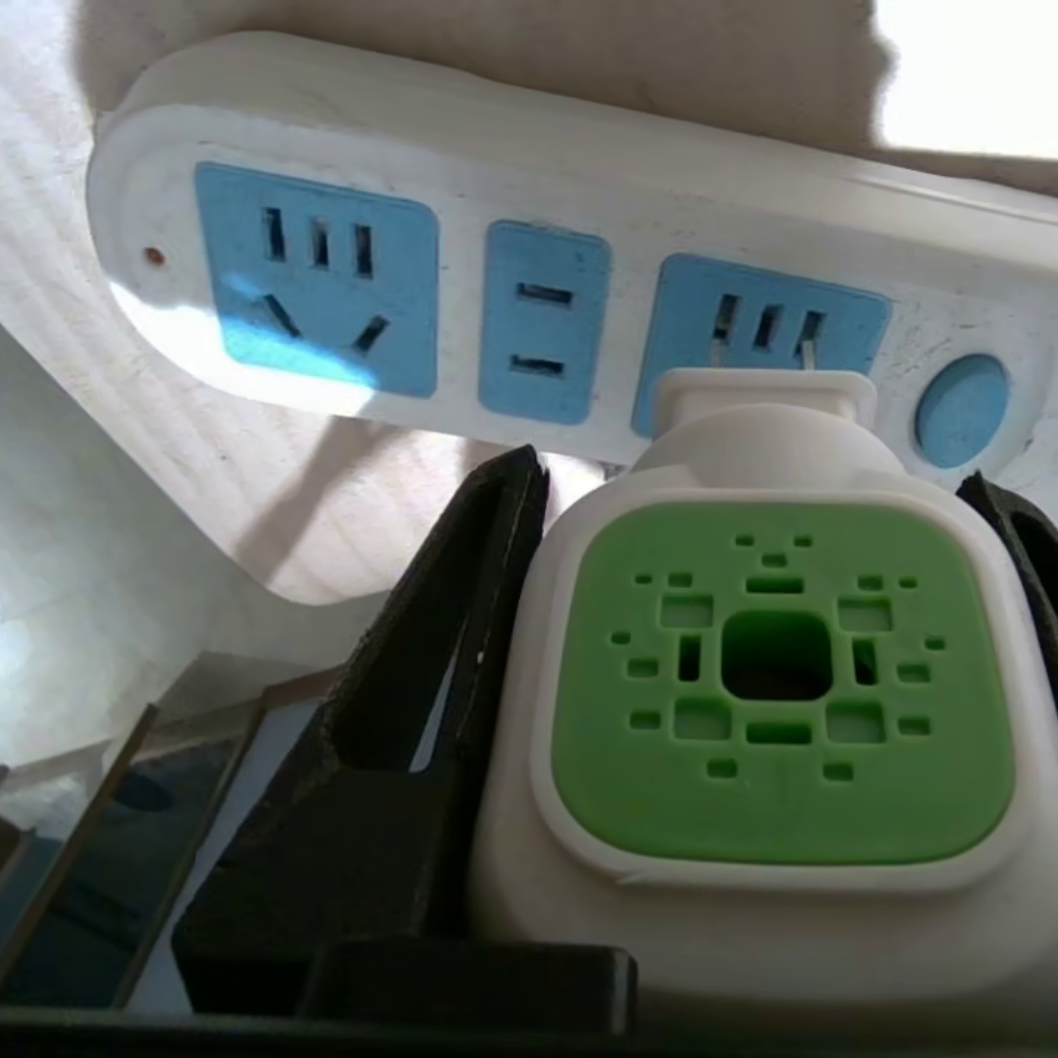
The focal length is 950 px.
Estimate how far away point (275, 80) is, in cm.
14.1
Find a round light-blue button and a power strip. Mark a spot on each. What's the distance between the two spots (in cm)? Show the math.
Round light-blue button: pixel (961, 410), depth ≈ 16.2 cm
Power strip: pixel (606, 278), depth ≈ 15.0 cm
Gap in the image plane ≈ 6.3 cm
Depth gap = 16.2 - 15.0 = 1.2 cm
Total distance = sqrt(gap in the image plane^2 + depth gap^2) = sqrt(6.3^2 + 1.2^2) = 6.4 cm
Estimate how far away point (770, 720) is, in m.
0.076
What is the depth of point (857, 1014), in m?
0.065
